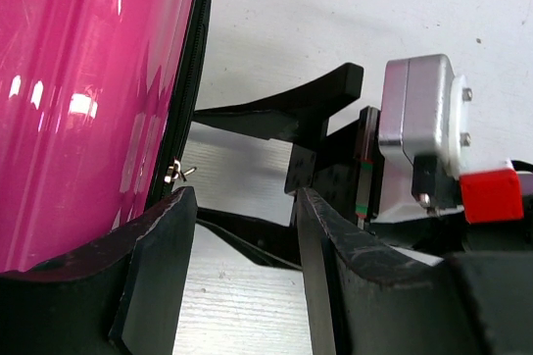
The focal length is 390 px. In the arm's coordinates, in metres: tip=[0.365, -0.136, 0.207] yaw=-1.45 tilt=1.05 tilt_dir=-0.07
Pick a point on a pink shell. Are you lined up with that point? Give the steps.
Pink shell: pixel (71, 79)
Where the gripper would land if lowered straight down: (185, 200)
Offset right in the picture ≈ -0.059 m
Offset up in the picture ≈ 0.029 m
Picture right, in the arm's axes = (cos(yaw), sin(yaw)) = (cos(-1.45), sin(-1.45)) = (0.121, -0.993)
Picture up, in the arm's axes = (-sin(yaw), cos(yaw)) = (0.993, 0.121)
Move = offset right * picture right + offset up * picture up = -0.059 * (0.121, -0.993) + 0.029 * (0.993, 0.121) = (0.022, 0.062) m
Target = tip + move = (0.365, -0.136) + (0.022, 0.062) = (0.387, -0.074) m
Distance to move = sqrt(0.022^2 + 0.062^2) = 0.066 m
Lined up (within 0.02 m)? 0.066 >= 0.02, so no
